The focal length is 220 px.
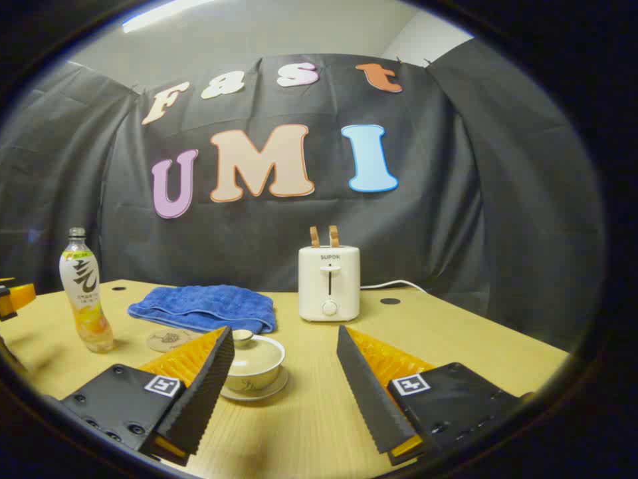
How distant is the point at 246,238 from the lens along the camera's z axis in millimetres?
790

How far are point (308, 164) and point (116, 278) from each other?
1.12 metres

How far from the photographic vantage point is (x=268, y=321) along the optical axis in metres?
0.40

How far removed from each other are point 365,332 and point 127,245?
109.1 centimetres

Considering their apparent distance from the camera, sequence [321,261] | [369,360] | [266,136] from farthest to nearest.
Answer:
[266,136], [321,261], [369,360]

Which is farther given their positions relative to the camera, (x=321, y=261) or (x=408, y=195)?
(x=408, y=195)

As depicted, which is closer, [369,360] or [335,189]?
[369,360]

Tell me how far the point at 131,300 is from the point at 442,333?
0.82 m

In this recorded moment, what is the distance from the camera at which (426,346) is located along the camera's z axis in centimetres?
30.2

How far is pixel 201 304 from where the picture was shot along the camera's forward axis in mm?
387

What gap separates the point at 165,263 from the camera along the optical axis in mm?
774

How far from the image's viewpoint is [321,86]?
78.4 cm

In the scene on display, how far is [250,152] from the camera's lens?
758 mm

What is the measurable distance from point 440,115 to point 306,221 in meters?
0.94

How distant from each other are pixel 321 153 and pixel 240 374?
84.3cm

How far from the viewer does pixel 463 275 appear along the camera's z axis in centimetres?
81.3

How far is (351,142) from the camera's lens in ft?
2.61

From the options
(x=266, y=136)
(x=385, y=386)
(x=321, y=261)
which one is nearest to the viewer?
(x=385, y=386)

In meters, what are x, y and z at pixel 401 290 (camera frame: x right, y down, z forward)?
(0.315, 0.212, 0.742)

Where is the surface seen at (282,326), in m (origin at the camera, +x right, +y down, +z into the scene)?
(-0.075, 0.216, 0.427)

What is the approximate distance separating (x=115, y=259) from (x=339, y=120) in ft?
4.30

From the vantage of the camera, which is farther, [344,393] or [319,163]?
[319,163]

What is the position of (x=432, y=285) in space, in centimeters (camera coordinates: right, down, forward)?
(50.1, 21.6, 81.2)
